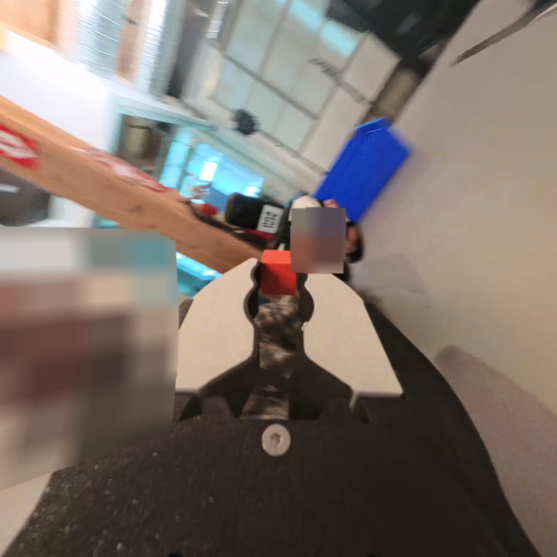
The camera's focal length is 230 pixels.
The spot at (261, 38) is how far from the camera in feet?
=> Around 13.1 ft.
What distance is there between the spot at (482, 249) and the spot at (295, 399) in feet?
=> Around 1.1 ft.
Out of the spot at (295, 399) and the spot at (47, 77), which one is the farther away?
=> The spot at (47, 77).
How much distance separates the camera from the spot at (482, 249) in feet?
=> Around 0.9 ft.
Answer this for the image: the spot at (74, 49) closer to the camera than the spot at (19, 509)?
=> No.
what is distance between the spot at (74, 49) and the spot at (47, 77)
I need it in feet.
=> Around 1.2 ft.
